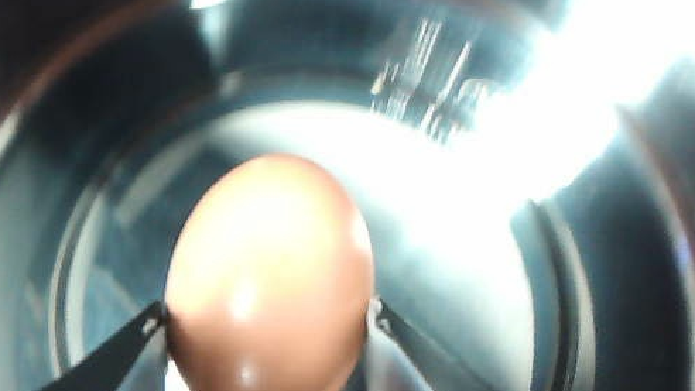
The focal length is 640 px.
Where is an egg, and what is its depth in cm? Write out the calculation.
Location: (271, 267)
Edge pixels: (167, 278), (364, 314)
Span in the image = √((364 − 167)² + (314 − 278)²) = 200 px
Actual span ≈ 3.9 cm
Depth = focal length × actual span ÷ span in the image = 640 × 3.9 ÷ 200 = 12.5 cm
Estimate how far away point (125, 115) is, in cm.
18.9
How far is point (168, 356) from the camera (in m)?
0.120
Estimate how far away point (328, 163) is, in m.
0.191
